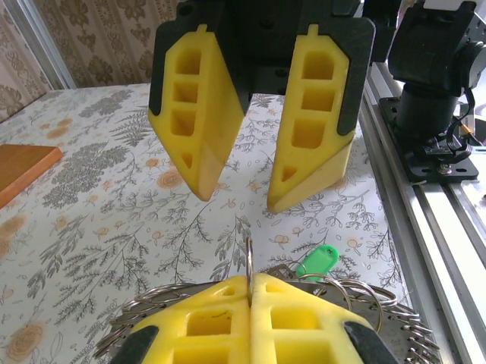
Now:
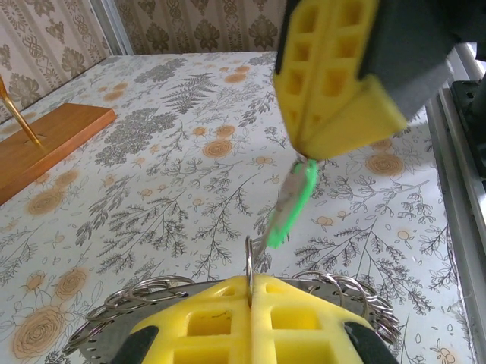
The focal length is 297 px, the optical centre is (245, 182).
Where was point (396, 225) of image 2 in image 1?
[345, 235]
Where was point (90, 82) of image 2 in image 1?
[30, 119]
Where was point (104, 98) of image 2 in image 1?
[47, 136]
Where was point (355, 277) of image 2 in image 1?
hidden
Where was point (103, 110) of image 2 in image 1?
[48, 149]
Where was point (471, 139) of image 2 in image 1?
[400, 149]
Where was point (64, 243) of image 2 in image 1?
[14, 297]
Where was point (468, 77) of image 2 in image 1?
[391, 94]
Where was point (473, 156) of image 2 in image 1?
[402, 164]
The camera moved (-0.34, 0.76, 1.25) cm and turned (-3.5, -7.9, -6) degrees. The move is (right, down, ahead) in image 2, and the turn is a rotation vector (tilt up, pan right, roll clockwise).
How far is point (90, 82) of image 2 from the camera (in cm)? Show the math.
In image 1: (30, 119)
Lens distortion: small
Corrected for the turn = (30, 119) rotated by (3.5, 7.9, 6) degrees = (92, 87)
Disparity in y = 87 - 82 = 5 px, too small to triangulate
Depth by eye ≈ 64.2 cm
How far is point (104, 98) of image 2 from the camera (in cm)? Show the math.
In image 1: (47, 136)
Lens distortion: small
Corrected for the turn = (47, 136) rotated by (3.5, 7.9, 6) degrees = (106, 104)
Disparity in y = 104 - 98 = 6 px, too small to triangulate
Depth by eye ≈ 56.4 cm
